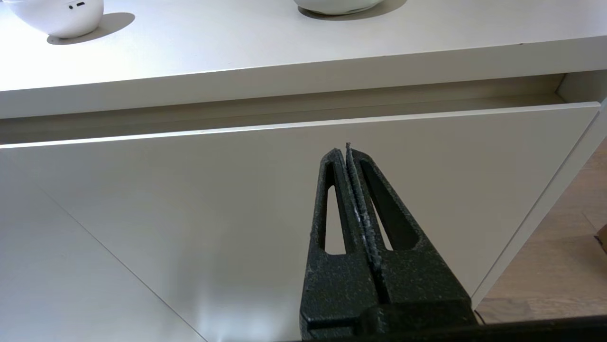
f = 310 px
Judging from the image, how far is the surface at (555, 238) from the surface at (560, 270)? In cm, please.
11.9
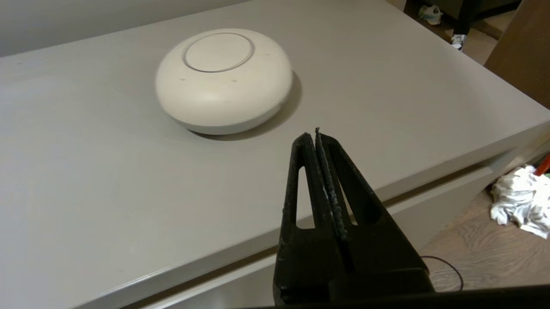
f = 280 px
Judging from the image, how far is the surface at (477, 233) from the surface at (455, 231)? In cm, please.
8.0
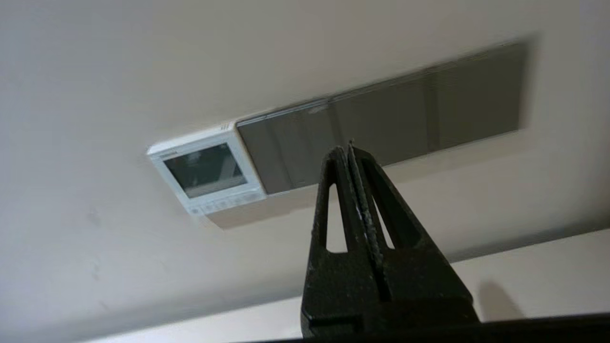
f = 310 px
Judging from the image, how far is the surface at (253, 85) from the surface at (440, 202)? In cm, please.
24.6
